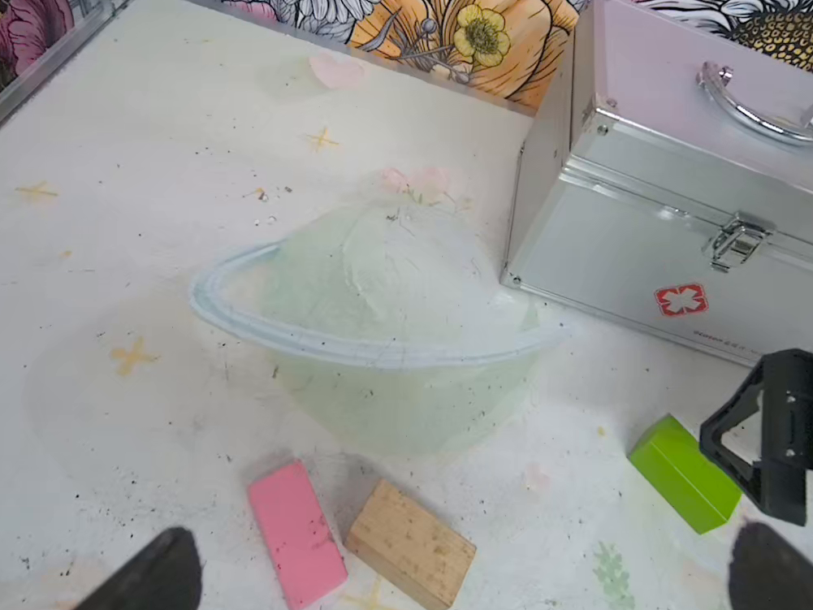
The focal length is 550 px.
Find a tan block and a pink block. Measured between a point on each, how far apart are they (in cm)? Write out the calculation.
Tan block: at (408, 541), depth ≈ 27.3 cm
Pink block: at (295, 533), depth ≈ 27.4 cm
Difference in the image plane ≈ 5.7 cm
Depth difference = 27.4 - 27.3 = 0.1 cm
Straight-line distance = √(difference in the image plane² + depth difference²) = √(5.7² + 0.1²) = 5.7 cm
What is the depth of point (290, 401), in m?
0.326
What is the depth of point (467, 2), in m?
0.539
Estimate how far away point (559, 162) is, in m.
0.349
